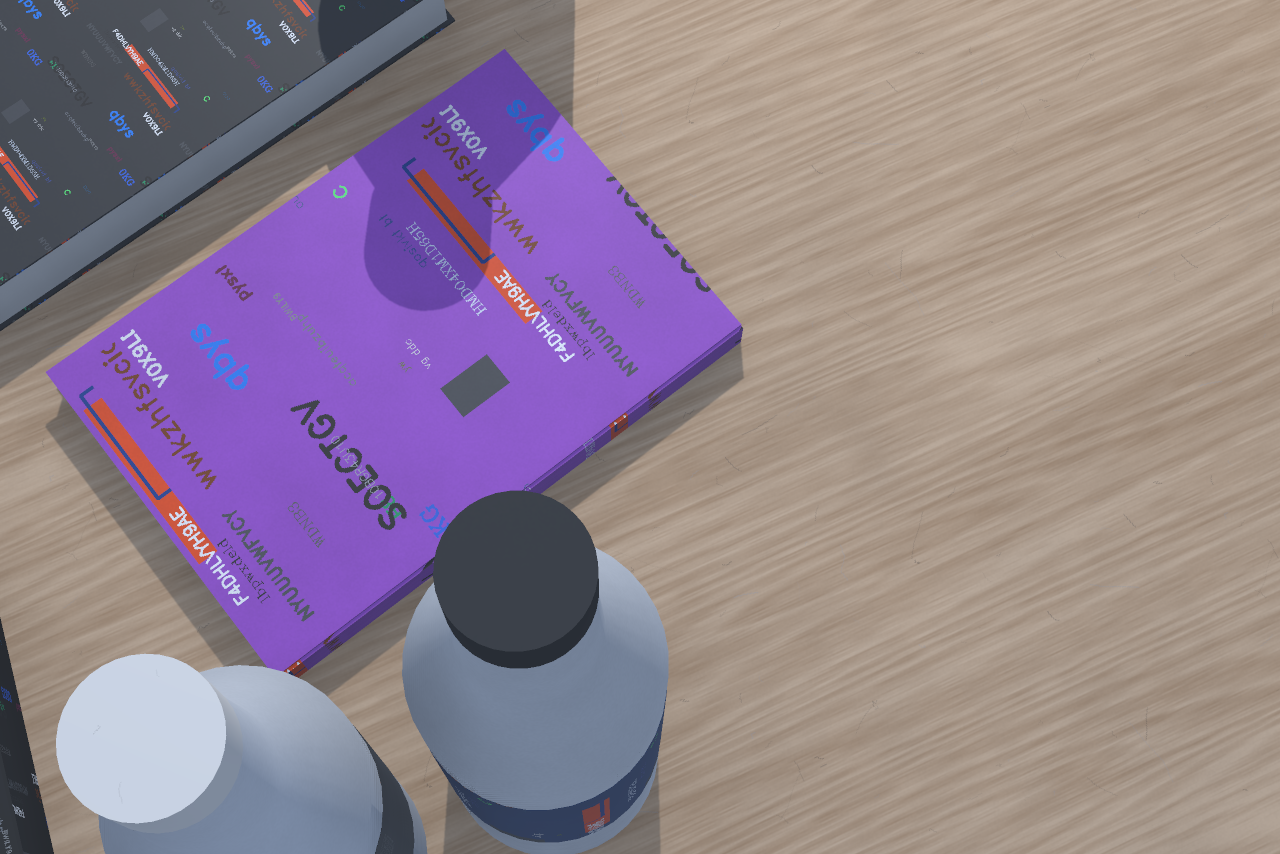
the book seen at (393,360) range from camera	61.4 centimeters
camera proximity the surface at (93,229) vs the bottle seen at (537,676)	The bottle seen at (537,676)
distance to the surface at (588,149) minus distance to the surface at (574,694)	21.2 centimeters
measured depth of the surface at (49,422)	62.2 centimeters
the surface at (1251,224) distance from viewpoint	64.5 centimeters
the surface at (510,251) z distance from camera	62.5 centimeters
